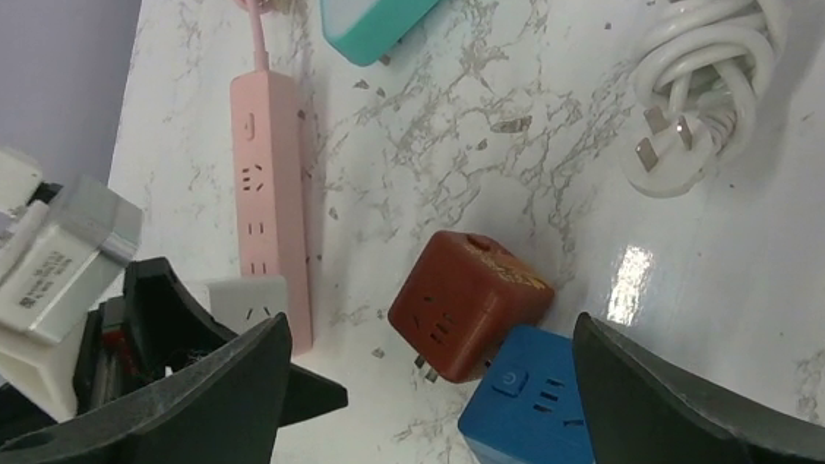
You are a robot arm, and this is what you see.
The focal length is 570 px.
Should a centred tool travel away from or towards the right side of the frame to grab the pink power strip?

Away from.

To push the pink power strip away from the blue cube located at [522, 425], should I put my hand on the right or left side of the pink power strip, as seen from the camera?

Right.

